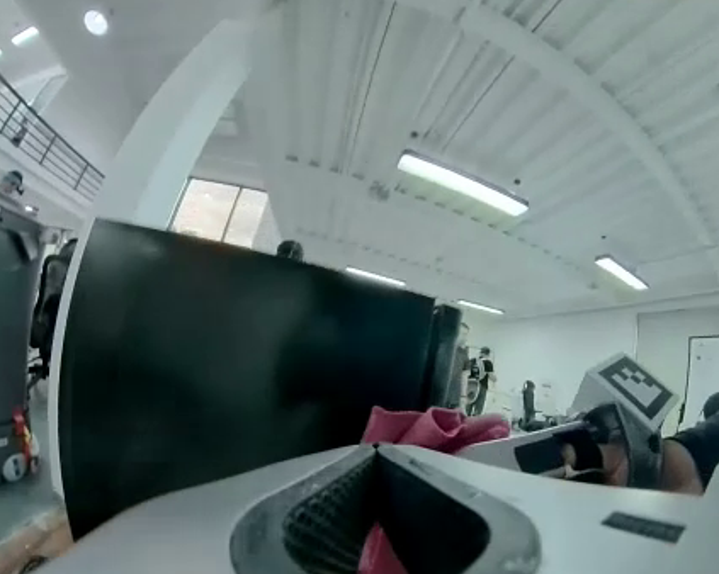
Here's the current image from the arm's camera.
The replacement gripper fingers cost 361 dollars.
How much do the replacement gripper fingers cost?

They cost 361 dollars.

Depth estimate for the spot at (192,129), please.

~95.7 centimetres

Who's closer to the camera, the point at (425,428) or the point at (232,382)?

the point at (425,428)

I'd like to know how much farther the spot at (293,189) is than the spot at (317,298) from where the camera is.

~279.4 centimetres

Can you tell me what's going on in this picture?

A wide-angle view from a gripper shows a large dark panel and some crumpled pink material in a bright, high-ceilinged workspace with people in the background.

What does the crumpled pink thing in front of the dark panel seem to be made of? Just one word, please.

Fabric

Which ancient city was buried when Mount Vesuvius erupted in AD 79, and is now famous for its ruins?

Pompeii

